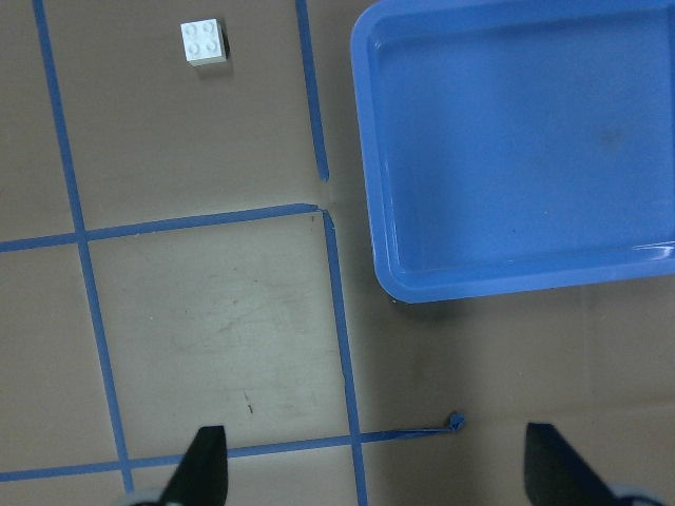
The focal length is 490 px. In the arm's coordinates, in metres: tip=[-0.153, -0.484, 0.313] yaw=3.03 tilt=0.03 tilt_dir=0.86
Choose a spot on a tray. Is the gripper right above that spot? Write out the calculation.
Tray: at (517, 118)
Spot straight below the gripper: (357, 271)
Offset right in the image ~ 0.150 m
Offset up in the image ~ 0.145 m
Image right, in the arm's axes = (cos(yaw), sin(yaw)) = (cos(3.03), sin(3.03)) = (-0.994, 0.111)
Image up, in the arm's axes = (-sin(yaw), cos(yaw)) = (-0.111, -0.994)
Move = offset right * image right + offset up * image up = 0.150 * (-0.994, 0.111) + 0.145 * (-0.111, -0.994) = (-0.165, -0.127) m
Target = tip + move = (-0.153, -0.484) + (-0.165, -0.127) = (-0.318, -0.611) m
Length of the move = sqrt((-0.165)**2 + (-0.127)**2) = 0.208 m
Lined up (within 0.02 m)? 0.208 >= 0.02, so no
